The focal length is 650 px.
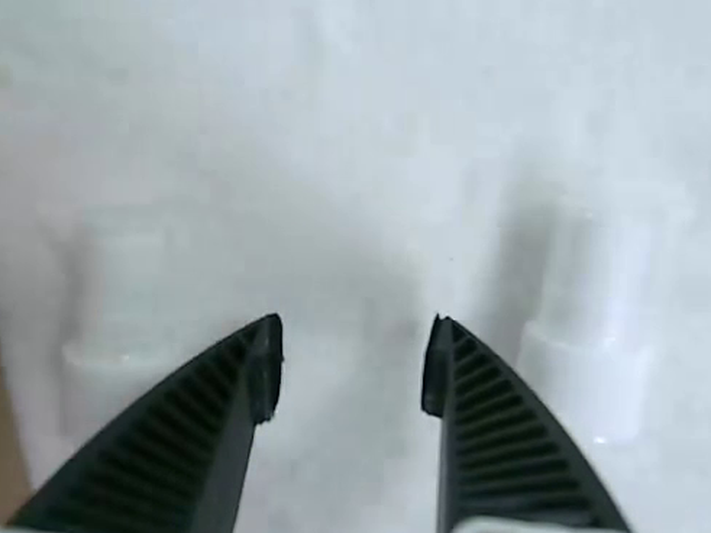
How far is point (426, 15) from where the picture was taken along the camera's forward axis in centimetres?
13.6

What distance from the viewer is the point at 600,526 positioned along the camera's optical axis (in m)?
0.085

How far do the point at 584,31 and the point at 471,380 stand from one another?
3.01 inches

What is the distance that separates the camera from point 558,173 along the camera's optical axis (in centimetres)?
14.4

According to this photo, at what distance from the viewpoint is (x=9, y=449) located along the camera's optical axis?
0.520 ft

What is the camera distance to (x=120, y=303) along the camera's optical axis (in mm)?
145

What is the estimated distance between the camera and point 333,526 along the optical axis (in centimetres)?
16.7

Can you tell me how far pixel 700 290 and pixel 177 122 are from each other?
0.122m

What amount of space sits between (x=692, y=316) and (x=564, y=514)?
0.274 feet

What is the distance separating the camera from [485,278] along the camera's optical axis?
0.150 meters

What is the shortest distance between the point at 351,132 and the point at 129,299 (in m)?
0.062

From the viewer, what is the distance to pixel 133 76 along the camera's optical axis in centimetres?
13.8

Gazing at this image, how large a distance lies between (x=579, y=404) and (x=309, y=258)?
0.069 metres

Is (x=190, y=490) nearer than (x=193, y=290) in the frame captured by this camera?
Yes

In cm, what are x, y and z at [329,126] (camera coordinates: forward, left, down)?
(14.1, 0.6, -3.0)

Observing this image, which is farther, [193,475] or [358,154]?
[358,154]

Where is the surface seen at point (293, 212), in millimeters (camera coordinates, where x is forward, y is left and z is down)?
(146, 14, -12)

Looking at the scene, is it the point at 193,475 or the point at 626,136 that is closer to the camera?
the point at 193,475

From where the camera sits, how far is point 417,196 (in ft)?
0.476

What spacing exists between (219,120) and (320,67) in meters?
0.025

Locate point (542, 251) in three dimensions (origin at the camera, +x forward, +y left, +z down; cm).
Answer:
(14.9, -4.2, -0.3)
